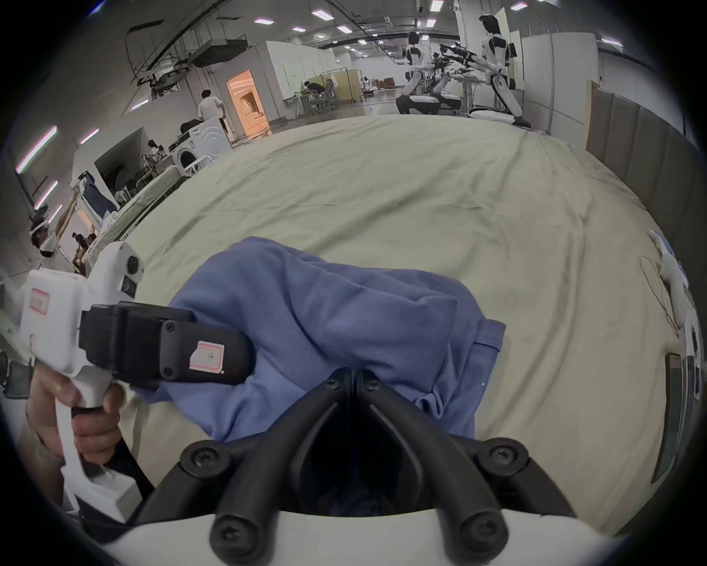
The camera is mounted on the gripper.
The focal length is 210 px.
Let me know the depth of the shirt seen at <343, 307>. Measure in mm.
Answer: 122
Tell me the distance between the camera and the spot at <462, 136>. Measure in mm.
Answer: 393
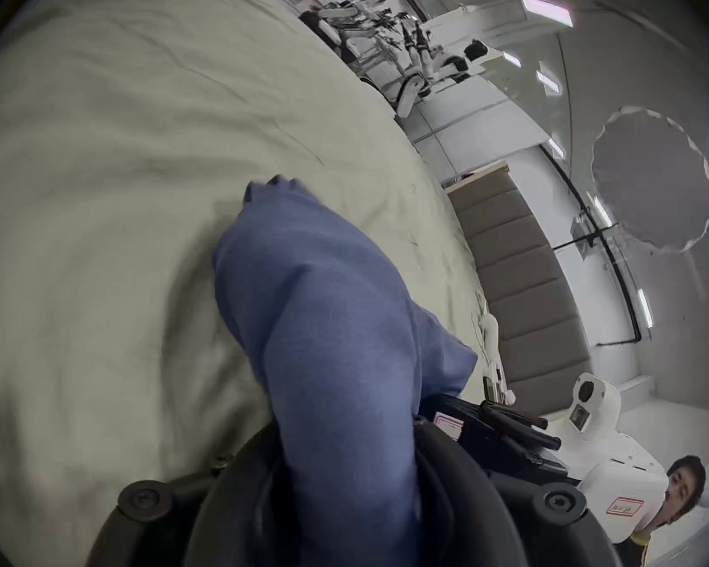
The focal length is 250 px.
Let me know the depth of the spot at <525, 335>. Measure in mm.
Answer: 763
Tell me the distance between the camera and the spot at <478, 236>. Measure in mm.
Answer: 1004
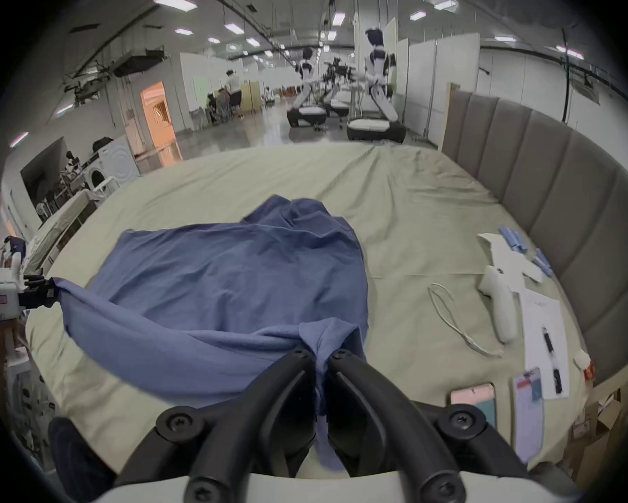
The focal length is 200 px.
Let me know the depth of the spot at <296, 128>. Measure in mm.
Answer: 3248
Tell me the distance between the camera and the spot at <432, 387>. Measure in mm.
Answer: 173
